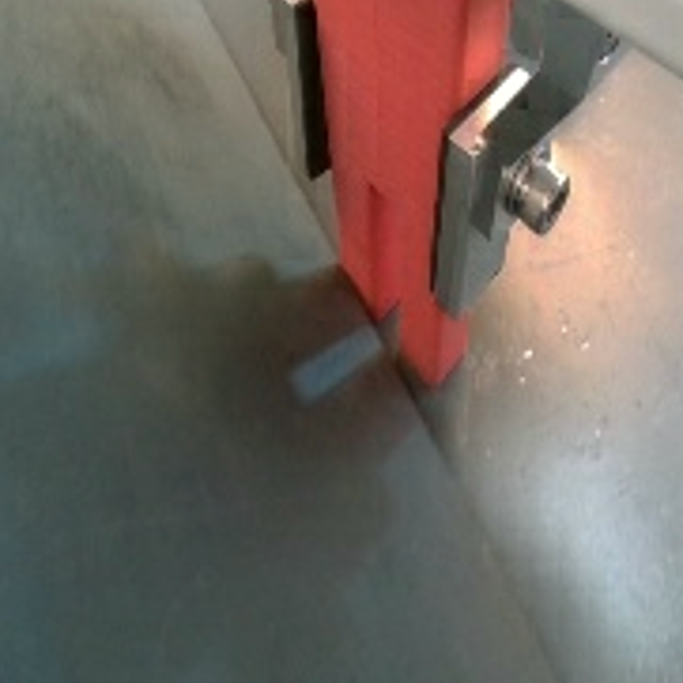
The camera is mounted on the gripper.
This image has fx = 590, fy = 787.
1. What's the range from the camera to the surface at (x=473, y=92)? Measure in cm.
11
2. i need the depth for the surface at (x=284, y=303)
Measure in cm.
15
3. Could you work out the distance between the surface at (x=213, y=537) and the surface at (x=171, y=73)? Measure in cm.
13
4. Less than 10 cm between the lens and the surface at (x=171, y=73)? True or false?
false
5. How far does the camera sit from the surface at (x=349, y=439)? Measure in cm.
13
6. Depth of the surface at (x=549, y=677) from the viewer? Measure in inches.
5
